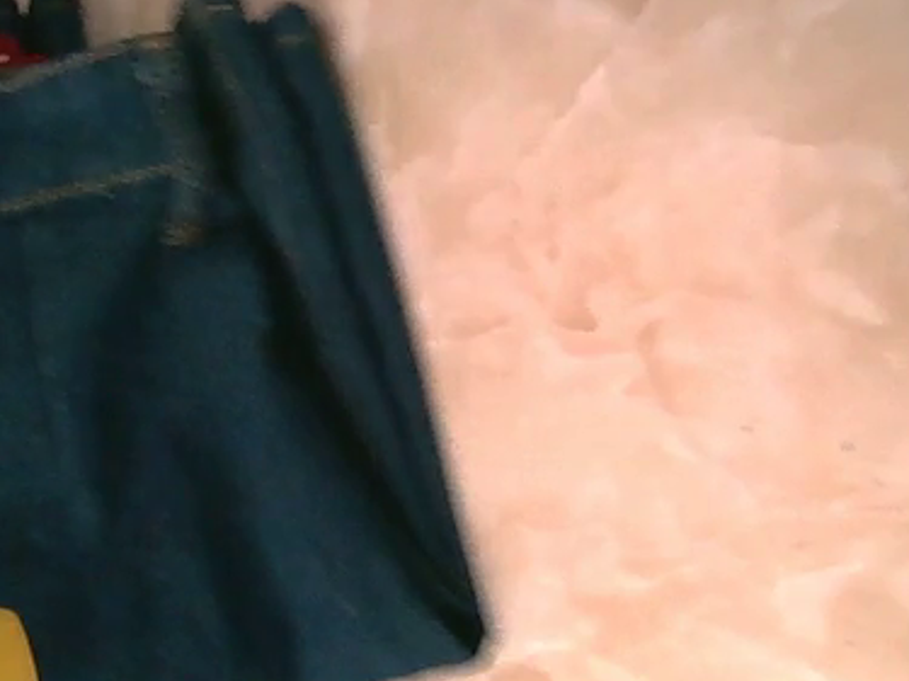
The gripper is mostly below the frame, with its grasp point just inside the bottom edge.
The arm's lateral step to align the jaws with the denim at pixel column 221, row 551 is 8.1 centimetres to the left.
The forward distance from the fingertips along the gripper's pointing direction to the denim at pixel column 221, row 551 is 15.2 centimetres.
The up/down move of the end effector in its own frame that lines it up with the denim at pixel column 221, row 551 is 11.7 centimetres down.
